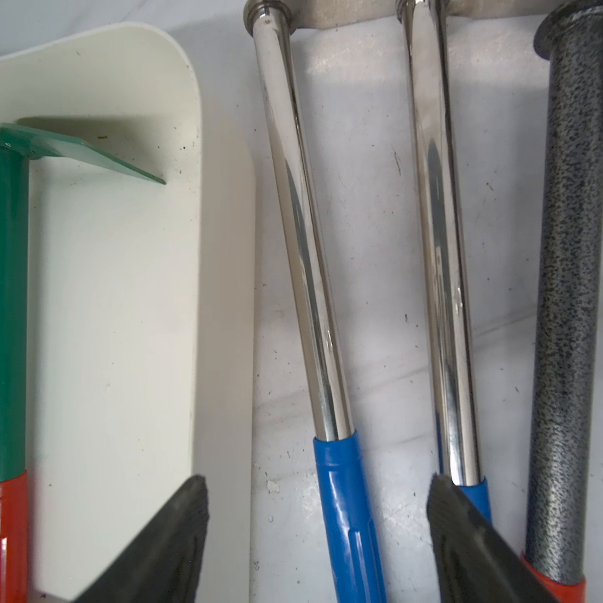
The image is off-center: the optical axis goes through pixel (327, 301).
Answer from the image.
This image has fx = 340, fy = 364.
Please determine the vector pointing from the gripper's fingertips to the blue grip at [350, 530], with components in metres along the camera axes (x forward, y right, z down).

0.083, 0.016, 0.062

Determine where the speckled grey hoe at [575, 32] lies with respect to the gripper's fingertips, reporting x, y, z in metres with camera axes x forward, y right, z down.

0.049, 0.109, -0.158

